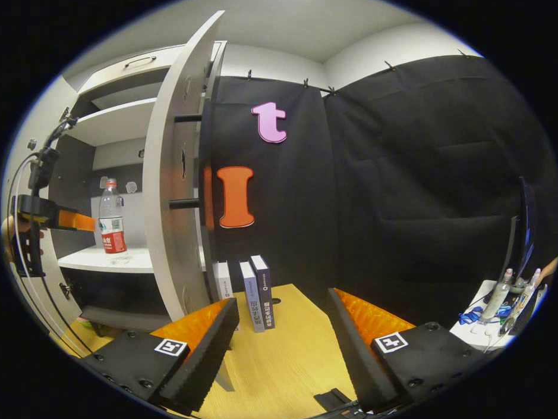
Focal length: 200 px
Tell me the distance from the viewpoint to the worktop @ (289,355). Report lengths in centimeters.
Roughly 40.1 cm.

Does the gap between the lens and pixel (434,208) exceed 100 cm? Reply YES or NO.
NO

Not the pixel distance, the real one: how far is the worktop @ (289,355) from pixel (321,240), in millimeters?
Straight line: 705 mm.

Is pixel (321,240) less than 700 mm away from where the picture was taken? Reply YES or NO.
NO

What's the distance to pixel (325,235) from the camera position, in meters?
1.017 m.

